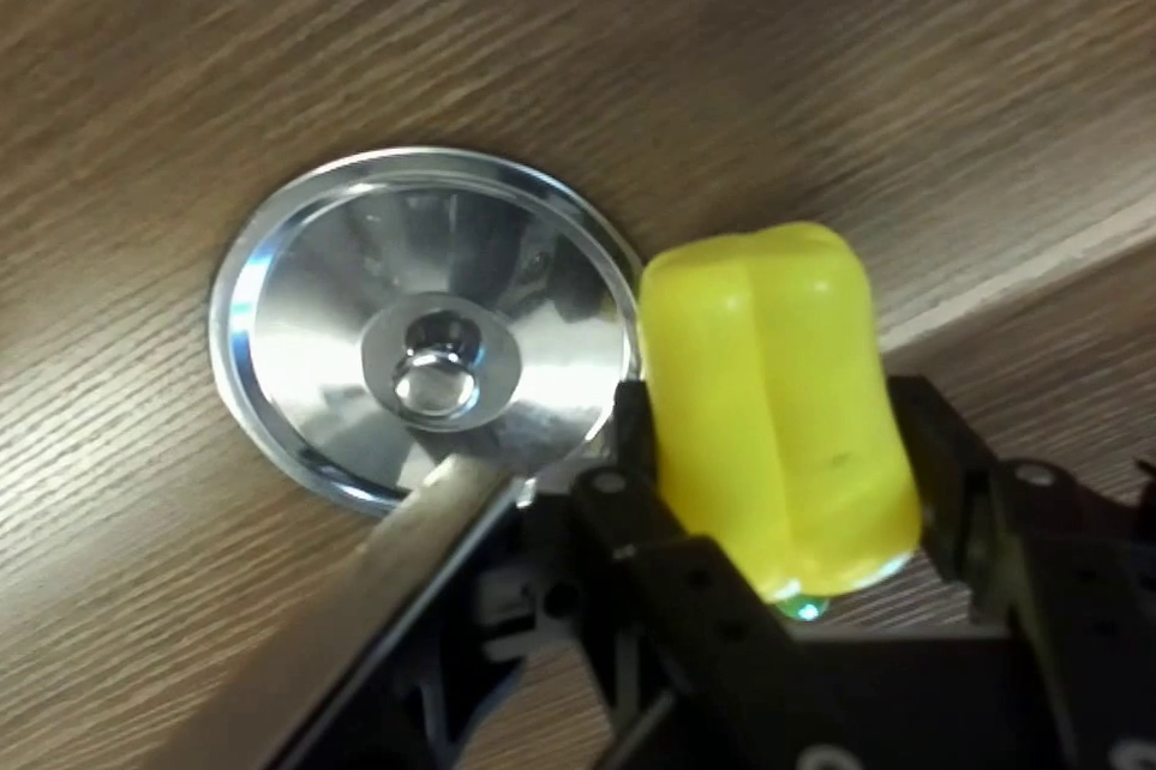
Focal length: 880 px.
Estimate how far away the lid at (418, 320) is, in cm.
19.7
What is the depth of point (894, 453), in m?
0.131
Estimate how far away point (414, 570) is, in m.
0.103
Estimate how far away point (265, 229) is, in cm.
18.3
